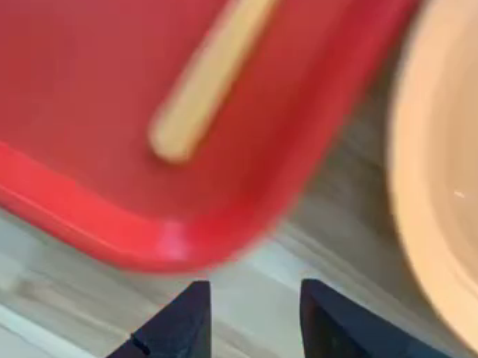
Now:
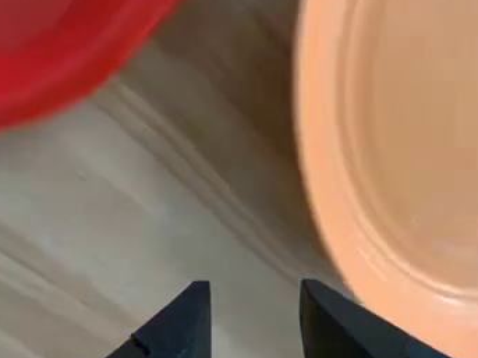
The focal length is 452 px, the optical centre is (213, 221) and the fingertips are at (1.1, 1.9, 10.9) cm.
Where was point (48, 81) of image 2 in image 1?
[240, 229]
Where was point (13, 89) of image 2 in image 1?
[220, 238]
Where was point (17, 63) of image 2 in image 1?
[218, 219]
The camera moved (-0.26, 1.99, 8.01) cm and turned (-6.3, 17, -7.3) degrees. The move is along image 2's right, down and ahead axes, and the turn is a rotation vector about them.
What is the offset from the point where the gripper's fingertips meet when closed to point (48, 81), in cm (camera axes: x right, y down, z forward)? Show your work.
In image 1: (240, 229)
Lens distortion: small
Without the rotation = (240, 229) rotated by (6.3, -17, 7.3) degrees = (106, 173)
Shift in y = 173 - 81 = 92 px
Pixels from centre = 173 - 221 = -48 px
Depth = (focal length * move down - pixels from centre * move ahead) / shift = (452 * 1.99 - (-48) * 8.01) / 92 = (899.48 - (-384.48)) / 92 = 1283.96 / 92 = 14.0 cm
Right of the camera = (x - centre x) * depth / focal length = (48 - 213) * 14.0 / 452 = -5.1 cm
Down from the camera = (y - centre y) * depth / focal length = (81 - 221) * 14.0 / 452 = -4.3 cm
From the fingertips = (right, down, depth) - fingertips = (-5.1, -4.3, 14.0) - (1.1, 1.9, 10.9) = (-6.2, -6.2, 3.1) cm
Between the fingers? no
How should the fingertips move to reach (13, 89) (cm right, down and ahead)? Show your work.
In image 1: (220, 238)
Lens distortion: small
Without the rotation = (220, 238) rotated by (6.3, -17, 7.3) degrees = (83, 180)
Shift in y = 180 - 89 = 91 px
Pixels from centre = 180 - 221 = -41 px
Depth = (focal length * move down - pixels from centre * move ahead) / shift = (452 * 1.99 - (-41) * 8.01) / 91 = (899.48 - (-328.41)) / 91 = 1227.89 / 91 = 13.5 cm
Right of the camera = (x - centre x) * depth / focal length = (13 - 213) * 13.5 / 452 = -6.0 cm
Down from the camera = (y - centre y) * depth / focal length = (89 - 221) * 13.5 / 452 = -3.9 cm
From the fingertips = (right, down, depth) - fingertips = (-6.0, -3.9, 13.5) - (1.1, 1.9, 10.9) = (-7.1, -5.8, 2.6) cm
Between the fingers? no
